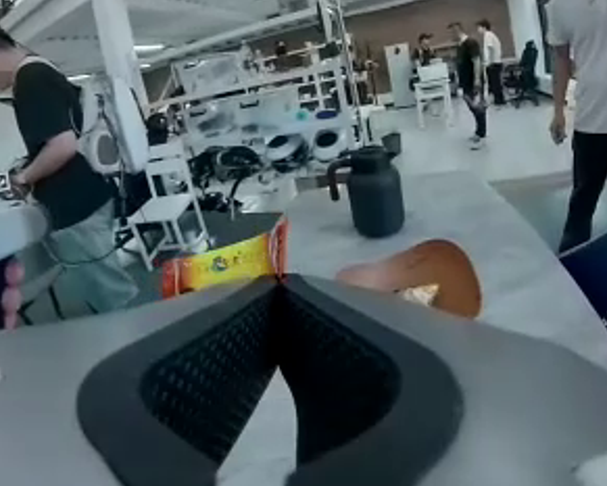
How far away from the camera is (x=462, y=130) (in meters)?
4.148

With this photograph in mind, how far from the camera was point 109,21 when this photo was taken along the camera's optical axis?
208.7cm

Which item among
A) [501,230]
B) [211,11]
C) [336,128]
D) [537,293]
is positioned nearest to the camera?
[537,293]

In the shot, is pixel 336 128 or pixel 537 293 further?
pixel 336 128

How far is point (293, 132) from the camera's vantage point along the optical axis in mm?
2406

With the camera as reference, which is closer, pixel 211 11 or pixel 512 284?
pixel 512 284

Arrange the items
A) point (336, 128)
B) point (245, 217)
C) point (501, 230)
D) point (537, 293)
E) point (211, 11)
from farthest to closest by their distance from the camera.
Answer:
point (211, 11) → point (245, 217) → point (336, 128) → point (501, 230) → point (537, 293)

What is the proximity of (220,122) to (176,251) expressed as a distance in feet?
3.694

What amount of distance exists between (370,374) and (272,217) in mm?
2640

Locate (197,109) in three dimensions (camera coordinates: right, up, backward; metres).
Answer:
(-0.926, 1.100, -2.444)

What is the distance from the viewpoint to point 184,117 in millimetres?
2515

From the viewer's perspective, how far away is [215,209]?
3.087 m

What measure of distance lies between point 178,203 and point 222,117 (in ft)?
2.724

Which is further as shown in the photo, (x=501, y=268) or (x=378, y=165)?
(x=378, y=165)

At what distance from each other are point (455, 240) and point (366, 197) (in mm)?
233

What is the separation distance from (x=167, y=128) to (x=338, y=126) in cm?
143.3

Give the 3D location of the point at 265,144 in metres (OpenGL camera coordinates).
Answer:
(-0.311, 0.793, -2.508)

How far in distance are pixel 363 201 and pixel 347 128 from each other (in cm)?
167.4

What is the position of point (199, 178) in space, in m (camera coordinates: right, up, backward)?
(-0.983, 0.570, -2.855)

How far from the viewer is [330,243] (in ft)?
2.747

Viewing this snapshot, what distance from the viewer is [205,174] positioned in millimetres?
2806

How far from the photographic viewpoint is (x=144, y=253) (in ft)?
7.467

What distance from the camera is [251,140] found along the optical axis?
2.492 m
